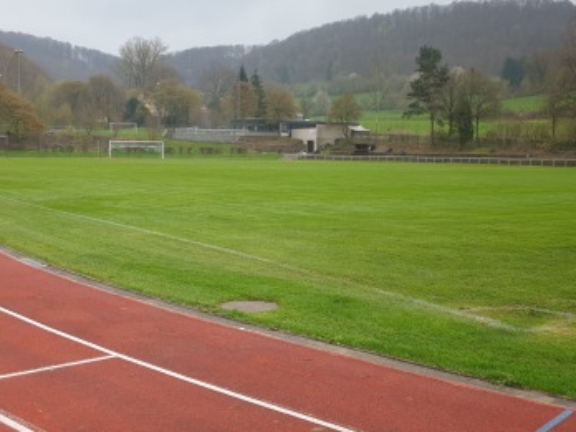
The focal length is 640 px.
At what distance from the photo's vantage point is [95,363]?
9067 mm

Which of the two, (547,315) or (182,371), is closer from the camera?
(182,371)

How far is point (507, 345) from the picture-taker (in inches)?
375

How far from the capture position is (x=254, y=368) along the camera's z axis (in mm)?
8785

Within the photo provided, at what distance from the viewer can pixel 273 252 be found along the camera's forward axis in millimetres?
17711

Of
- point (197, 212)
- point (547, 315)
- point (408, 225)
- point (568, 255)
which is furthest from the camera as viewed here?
point (197, 212)

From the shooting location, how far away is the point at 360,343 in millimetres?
9683

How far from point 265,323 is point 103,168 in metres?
54.4

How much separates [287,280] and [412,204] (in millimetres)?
16329

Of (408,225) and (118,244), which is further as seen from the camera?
(408,225)

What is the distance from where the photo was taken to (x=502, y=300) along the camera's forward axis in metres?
12.3

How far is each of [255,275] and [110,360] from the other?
568 centimetres

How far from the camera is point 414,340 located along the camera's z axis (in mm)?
9802

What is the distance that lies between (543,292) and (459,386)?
5.79m

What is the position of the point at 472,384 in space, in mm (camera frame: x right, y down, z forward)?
(2344, 2139, 8103)

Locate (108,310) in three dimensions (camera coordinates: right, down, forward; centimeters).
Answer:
(-319, 168, 1191)

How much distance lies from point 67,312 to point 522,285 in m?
9.04

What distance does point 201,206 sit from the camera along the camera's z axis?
28.8 meters

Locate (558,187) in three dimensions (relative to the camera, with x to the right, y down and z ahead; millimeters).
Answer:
(16309, -1673, 37523)

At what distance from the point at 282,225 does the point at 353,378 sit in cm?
1441

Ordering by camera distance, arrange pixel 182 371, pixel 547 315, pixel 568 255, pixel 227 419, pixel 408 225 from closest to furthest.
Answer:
pixel 227 419 → pixel 182 371 → pixel 547 315 → pixel 568 255 → pixel 408 225

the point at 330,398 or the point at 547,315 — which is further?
the point at 547,315

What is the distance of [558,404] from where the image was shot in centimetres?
742
